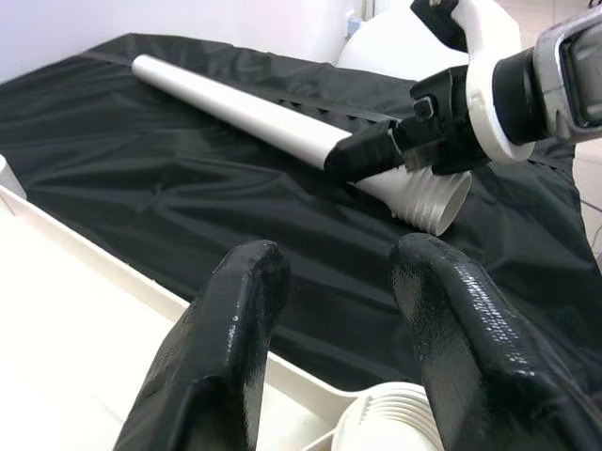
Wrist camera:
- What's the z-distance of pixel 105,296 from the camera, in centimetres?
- approx. 21.2cm
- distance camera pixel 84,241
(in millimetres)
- approx. 222mm
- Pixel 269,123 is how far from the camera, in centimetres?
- approx. 31.2cm
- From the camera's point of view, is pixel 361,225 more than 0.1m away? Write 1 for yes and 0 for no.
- 1
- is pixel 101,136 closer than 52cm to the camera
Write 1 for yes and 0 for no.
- 1
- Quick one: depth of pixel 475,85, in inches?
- approx. 7.9in
